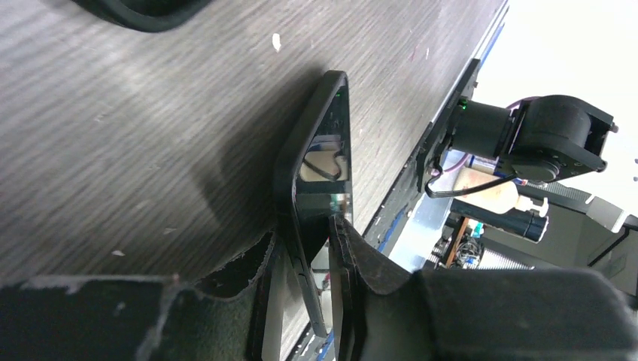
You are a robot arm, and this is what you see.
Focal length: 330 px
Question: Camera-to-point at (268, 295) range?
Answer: 7.3 cm

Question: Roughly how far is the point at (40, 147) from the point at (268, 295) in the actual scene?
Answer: 5.5 cm

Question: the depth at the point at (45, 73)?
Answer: 6.0 cm

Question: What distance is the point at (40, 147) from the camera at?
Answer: 6.3 cm

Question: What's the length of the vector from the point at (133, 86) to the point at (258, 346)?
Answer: 6.4 cm

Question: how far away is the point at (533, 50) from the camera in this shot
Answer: 58.8 cm

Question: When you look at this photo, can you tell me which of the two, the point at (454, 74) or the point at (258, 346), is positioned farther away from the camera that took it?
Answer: The point at (454, 74)

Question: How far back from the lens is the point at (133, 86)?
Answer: 7.5 cm

